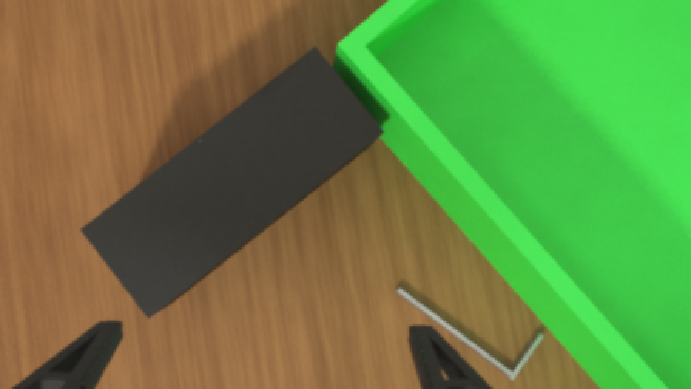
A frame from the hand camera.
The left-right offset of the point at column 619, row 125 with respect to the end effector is 5 in right.
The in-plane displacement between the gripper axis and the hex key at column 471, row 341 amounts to 3 in right and 2 in down.
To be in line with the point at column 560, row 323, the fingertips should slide 4 in right.
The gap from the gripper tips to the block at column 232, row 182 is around 3 in.
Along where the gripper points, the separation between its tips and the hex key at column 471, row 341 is 3 in.
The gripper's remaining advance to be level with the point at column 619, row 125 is 5 in.
